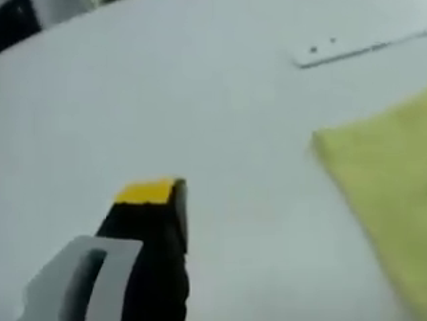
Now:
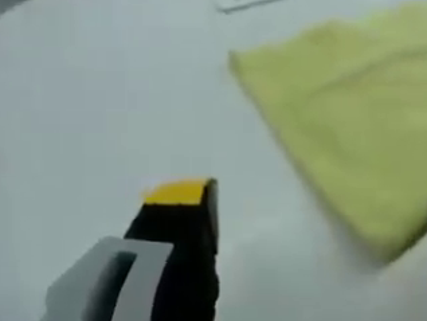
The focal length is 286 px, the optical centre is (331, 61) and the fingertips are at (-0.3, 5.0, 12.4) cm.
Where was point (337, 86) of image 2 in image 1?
out of view
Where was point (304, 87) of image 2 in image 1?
[399, 187]
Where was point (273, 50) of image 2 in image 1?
[362, 131]
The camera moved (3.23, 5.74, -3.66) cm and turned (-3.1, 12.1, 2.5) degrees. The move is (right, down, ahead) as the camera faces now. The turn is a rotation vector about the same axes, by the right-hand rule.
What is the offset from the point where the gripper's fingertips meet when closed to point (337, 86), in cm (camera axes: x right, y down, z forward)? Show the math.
In image 1: out of view, so can't triangulate
Estimated depth ≈ 24.0 cm
Right of the camera = (x - centre x) × depth / focal length = (337 - 331) × 24.0 / 286 = 0.5 cm
Down from the camera = (y - centre y) × depth / focal length = (86 - 61) × 24.0 / 286 = 2.1 cm
From the fingertips = (right, down, depth) - fingertips = (0.5, 2.1, 24.0) - (-0.3, 5.0, 12.4) = (0.8, -2.9, 11.6) cm
Would closing now pinch that exact spot? no
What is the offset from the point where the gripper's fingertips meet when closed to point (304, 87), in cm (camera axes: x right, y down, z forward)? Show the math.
In image 1: (399, 187)
Lens distortion: too large to triangulate
Estimated depth ≈ 23.9 cm
Right of the camera = (x - centre x) × depth / focal length = (304 - 331) × 23.9 / 286 = -2.3 cm
Down from the camera = (y - centre y) × depth / focal length = (87 - 61) × 23.9 / 286 = 2.2 cm
From the fingertips = (right, down, depth) - fingertips = (-2.3, 2.2, 23.9) - (-0.3, 5.0, 12.4) = (-2.0, -2.8, 11.5) cm
Would closing now pinch that exact spot? no
